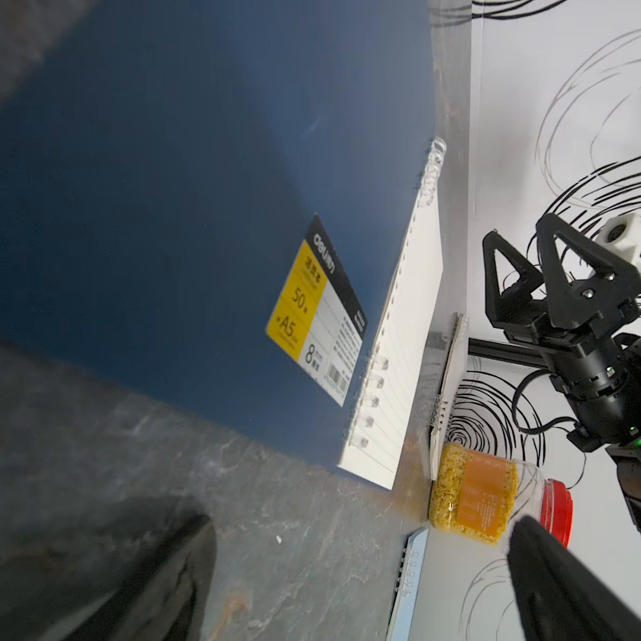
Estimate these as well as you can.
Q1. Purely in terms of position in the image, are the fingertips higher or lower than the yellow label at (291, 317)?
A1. Lower.

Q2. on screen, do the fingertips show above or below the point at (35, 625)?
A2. Above.

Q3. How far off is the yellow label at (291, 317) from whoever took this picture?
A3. 11.7 centimeters.

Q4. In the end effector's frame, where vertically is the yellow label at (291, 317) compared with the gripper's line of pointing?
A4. Up by 3.7 centimeters.

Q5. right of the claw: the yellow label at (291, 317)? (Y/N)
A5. N.

